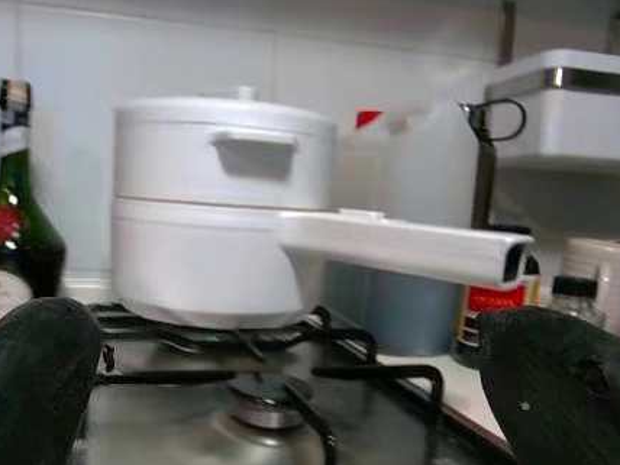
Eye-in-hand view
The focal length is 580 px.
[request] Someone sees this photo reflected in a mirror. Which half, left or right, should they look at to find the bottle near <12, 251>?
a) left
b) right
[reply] b
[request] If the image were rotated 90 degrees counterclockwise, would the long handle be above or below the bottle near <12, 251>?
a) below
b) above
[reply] b
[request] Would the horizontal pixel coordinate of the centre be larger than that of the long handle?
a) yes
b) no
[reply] b
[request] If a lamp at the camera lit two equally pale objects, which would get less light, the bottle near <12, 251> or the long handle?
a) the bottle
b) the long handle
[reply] a
